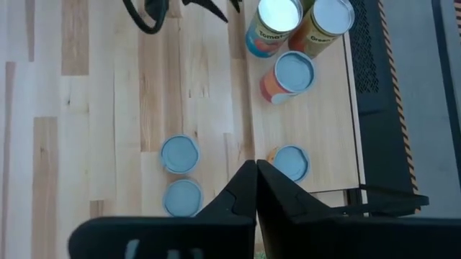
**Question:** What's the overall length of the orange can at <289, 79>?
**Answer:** It measures roughly 9.6 centimetres.

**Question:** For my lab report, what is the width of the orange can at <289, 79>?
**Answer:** About 5.7 centimetres.

